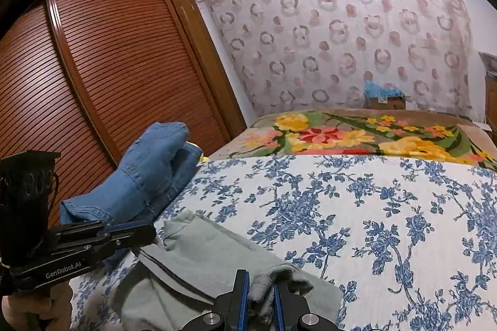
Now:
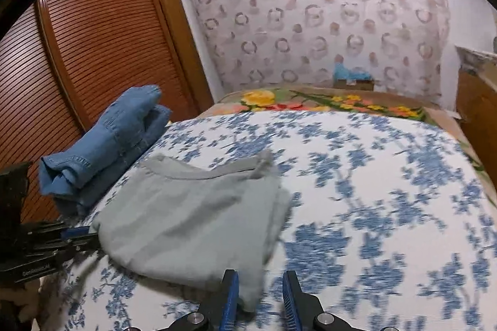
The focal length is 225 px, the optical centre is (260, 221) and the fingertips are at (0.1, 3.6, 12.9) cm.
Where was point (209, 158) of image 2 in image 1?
[247, 220]
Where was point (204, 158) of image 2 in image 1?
[241, 218]
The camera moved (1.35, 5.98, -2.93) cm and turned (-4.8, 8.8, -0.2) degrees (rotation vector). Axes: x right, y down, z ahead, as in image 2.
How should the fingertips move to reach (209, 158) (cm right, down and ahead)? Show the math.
In image 1: (247, 220)
Lens distortion: small
Without the rotation = (247, 220) rotated by (4.8, -8.8, 0.2) degrees = (212, 201)
Disparity in y = 201 - 158 = 43 px
Pixels from centre = 201 - 221 = -20 px
Depth = (focal length * move down - pixels from centre * move ahead) / disparity = (225 * 5.98 - (-20) * (-2.93)) / 43 = (1345.5 - 58.6) / 43 = 1286.9 / 43 = 29.9 cm
Right of the camera ~ -7.1 cm
Down from the camera ~ -8.9 cm
From the fingertips = (right, down, depth) - fingertips = (-7.1, -8.9, 29.9) - (0.1, 3.6, 12.9) = (-7.2, -12.5, 17.0) cm
Between the fingers? no
